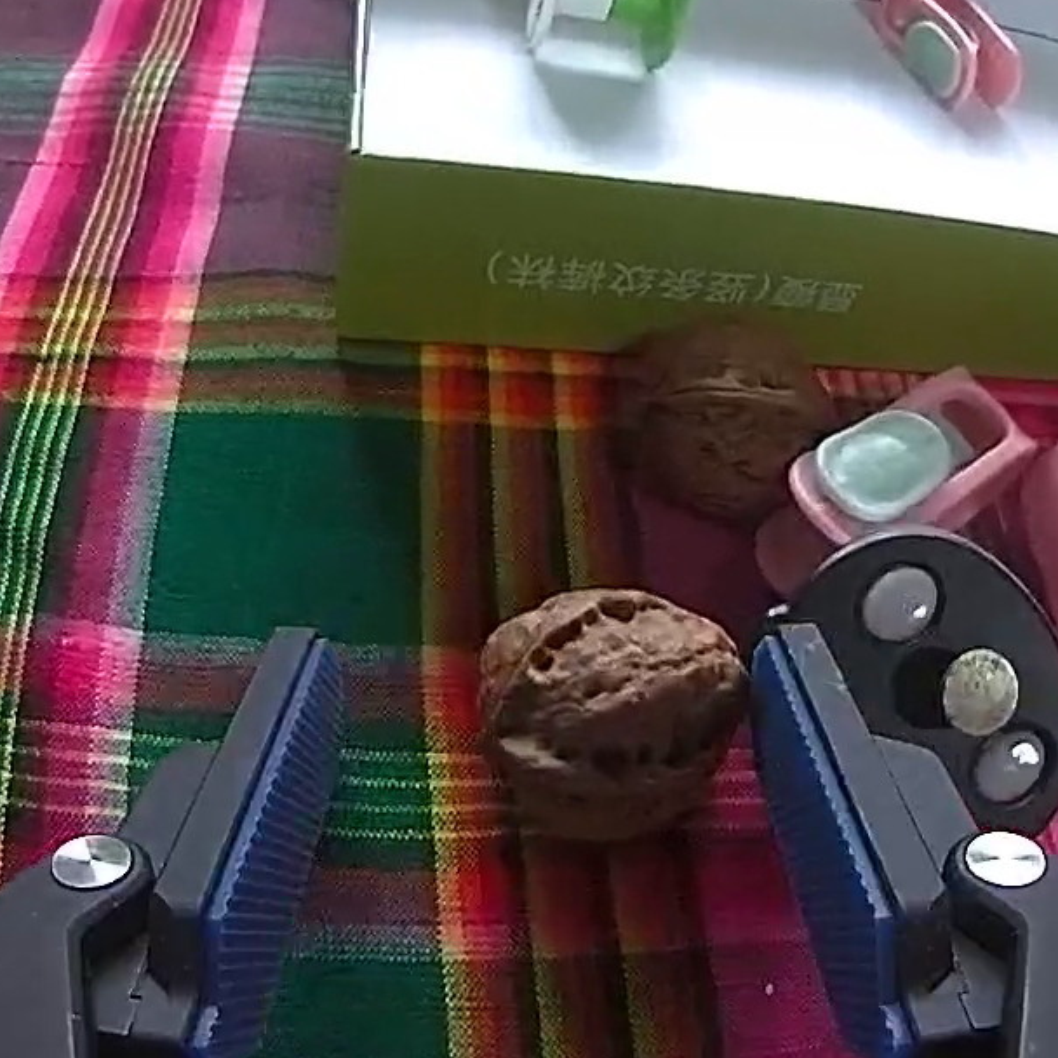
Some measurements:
Query: Suppose a depth sensor read the pink clip as exactly as far away as the brown walnut, and the reading for the brown walnut was accurate. Was the reading for the pink clip too low or too high? Format: JSON
Result: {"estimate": "too low"}
Query: Is the claim 'the pink clip is nearer the camera than the black disc' false? Format: JSON
Result: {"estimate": "yes"}
Query: Should someone behind the camera, looking the same way, grab the black disc with their right or left hand to avoid reaching across their body? Format: JSON
Result: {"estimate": "right"}
Query: Wiping the photo from its left edge toward its right edge, which gets reached sooner, the pink clip or the brown walnut? Format: JSON
Result: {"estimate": "the brown walnut"}
Query: Tallying items from right to left across the image, does the pink clip get tallied before the brown walnut? Format: JSON
Result: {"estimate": "yes"}
